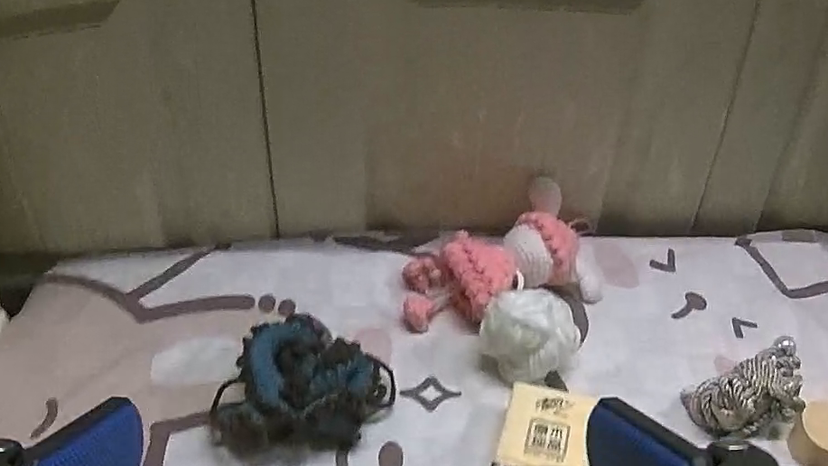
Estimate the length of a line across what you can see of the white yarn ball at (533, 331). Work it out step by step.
Physical span ~ 5.9 cm
Edge pixels: (483, 350), (573, 318)
Apparent span = sqrt((573 - 483)**2 + (350 - 318)**2) = 96 px
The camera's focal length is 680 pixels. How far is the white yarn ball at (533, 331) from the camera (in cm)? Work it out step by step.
Distance from the camera = focal length * physical span / apparent span = 680 * 5.9 / 96 = 41.8 cm
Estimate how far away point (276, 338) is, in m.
0.373
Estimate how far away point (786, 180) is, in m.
0.493
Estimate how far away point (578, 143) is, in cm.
47.1
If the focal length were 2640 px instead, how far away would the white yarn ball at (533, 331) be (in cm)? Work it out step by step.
Distance from the camera = focal length * physical span / apparent span = 2640 * 5.9 / 96 = 162.3 cm
